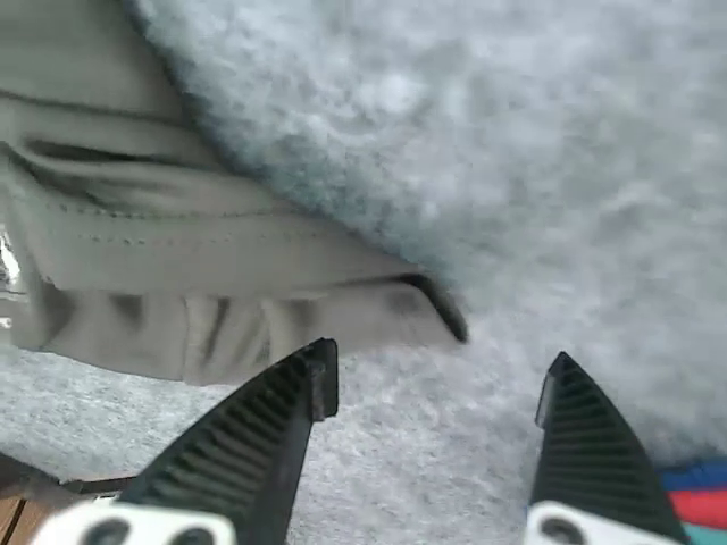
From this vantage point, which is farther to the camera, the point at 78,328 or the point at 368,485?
the point at 368,485

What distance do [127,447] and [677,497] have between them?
22.0 cm

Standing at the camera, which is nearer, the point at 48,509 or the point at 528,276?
the point at 528,276

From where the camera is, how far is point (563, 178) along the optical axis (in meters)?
0.120

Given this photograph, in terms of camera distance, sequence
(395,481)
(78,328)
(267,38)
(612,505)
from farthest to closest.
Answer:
1. (395,481)
2. (78,328)
3. (267,38)
4. (612,505)

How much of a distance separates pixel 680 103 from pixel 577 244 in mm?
39

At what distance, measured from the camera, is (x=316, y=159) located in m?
0.127

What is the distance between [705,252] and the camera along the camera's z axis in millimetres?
127

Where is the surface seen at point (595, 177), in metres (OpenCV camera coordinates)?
(0.054, -0.021, 0.119)

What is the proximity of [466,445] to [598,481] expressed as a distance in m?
0.115

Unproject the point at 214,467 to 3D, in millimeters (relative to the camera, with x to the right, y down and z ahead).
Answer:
(-25, 34, 88)

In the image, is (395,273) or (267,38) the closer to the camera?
(267,38)

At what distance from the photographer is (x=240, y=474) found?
88 millimetres

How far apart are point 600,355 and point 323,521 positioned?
166 mm

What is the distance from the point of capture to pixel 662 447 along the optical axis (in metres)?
0.178

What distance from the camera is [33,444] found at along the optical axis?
0.247 metres

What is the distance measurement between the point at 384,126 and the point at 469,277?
0.050 m

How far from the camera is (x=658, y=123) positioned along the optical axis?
10.9 centimetres

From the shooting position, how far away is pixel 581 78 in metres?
0.106

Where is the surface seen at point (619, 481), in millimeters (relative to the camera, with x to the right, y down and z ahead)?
(43, 35, 85)

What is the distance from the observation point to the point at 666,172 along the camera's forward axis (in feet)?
0.380

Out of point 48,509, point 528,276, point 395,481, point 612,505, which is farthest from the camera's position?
point 48,509

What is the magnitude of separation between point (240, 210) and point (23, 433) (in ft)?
0.618
